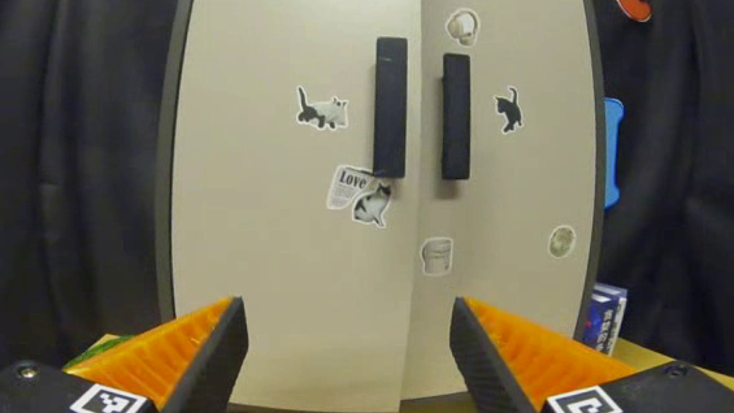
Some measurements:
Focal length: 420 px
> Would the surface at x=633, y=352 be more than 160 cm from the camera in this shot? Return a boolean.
False
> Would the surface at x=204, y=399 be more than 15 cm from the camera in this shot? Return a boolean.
False
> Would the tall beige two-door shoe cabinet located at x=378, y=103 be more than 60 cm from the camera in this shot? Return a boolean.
False
